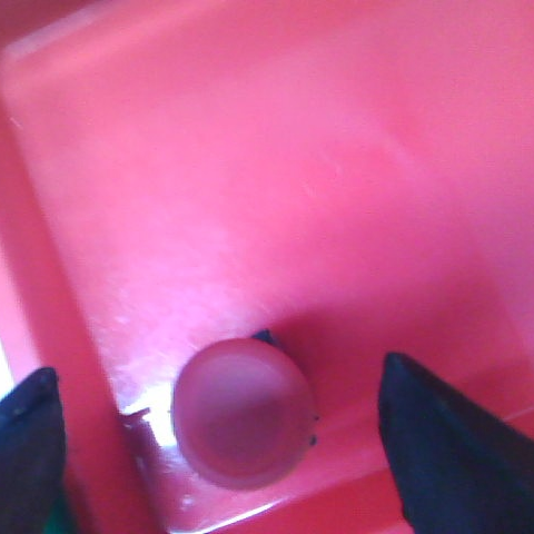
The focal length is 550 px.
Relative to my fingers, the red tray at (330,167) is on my right.
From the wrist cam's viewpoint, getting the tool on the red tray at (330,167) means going up.
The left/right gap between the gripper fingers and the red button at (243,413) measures 4 mm right.
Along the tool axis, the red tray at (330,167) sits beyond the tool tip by 121 mm.
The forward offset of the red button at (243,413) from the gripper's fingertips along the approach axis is 18 mm.
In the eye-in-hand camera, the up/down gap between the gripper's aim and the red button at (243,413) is 16 mm down.
